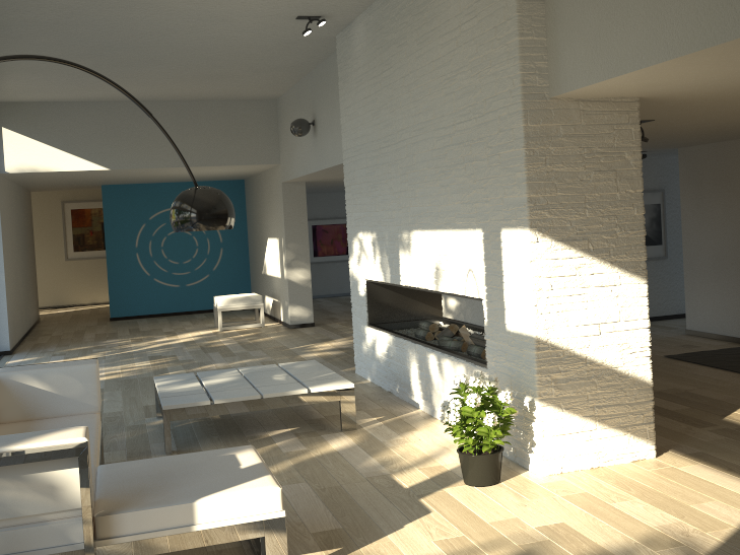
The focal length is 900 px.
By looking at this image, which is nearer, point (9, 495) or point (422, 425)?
point (9, 495)

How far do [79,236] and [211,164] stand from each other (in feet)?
24.8

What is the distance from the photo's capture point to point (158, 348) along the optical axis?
10933 millimetres

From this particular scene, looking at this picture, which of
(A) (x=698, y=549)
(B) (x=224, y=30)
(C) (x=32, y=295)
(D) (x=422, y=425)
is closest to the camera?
(A) (x=698, y=549)

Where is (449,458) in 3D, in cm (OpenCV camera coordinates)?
(45, 103, 514)

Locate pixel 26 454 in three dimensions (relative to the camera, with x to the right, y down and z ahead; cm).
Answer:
(-117, 60, 317)

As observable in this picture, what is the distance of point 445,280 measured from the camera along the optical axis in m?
5.80

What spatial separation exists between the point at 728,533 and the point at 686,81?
6.77 ft

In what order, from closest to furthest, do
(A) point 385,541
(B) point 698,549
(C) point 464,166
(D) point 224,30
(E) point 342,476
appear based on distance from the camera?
(B) point 698,549 < (A) point 385,541 < (E) point 342,476 < (C) point 464,166 < (D) point 224,30

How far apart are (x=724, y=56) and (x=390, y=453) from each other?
2.95 meters

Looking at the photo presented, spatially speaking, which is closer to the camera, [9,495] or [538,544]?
[9,495]

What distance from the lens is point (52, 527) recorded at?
3287 millimetres

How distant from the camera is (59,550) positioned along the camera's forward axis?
3290 millimetres

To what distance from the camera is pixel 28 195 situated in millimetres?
15211

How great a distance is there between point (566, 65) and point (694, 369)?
151 inches

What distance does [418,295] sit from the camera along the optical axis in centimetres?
783

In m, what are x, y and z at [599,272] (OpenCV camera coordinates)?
(1.21, -0.03, 4.69)

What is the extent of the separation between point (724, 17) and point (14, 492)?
306 cm

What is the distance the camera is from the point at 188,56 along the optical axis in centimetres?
868

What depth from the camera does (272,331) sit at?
1197 cm

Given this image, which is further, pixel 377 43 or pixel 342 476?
pixel 377 43

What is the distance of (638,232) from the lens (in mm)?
4757

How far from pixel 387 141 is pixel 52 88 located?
16.8ft
